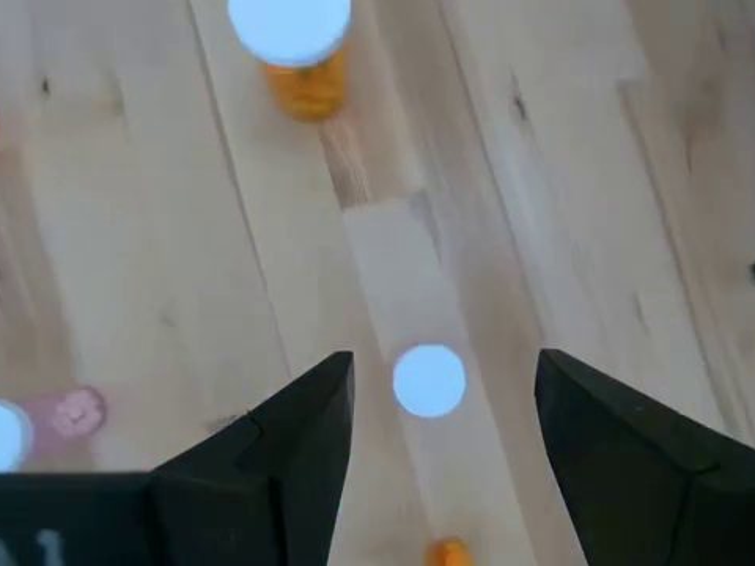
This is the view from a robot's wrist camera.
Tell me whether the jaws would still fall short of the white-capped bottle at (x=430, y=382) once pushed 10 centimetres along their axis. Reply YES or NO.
NO

